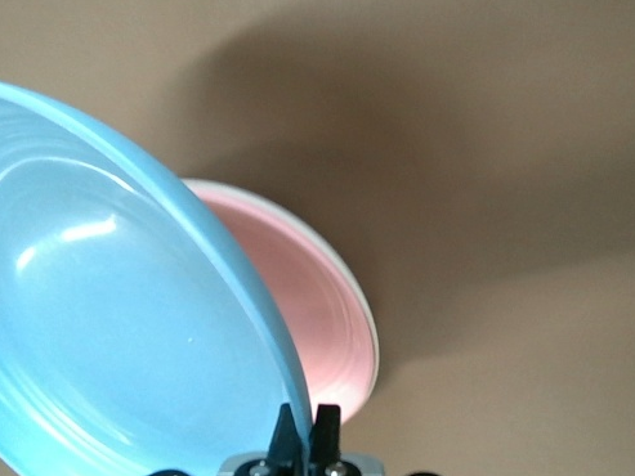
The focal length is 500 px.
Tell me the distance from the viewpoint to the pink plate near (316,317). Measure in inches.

11.1

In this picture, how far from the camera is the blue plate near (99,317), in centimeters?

20.6

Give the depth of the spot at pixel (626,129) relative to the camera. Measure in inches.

8.0

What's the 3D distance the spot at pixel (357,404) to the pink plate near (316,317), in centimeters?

6.3

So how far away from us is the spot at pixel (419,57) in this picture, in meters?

0.216

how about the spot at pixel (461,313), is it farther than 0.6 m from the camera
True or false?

false

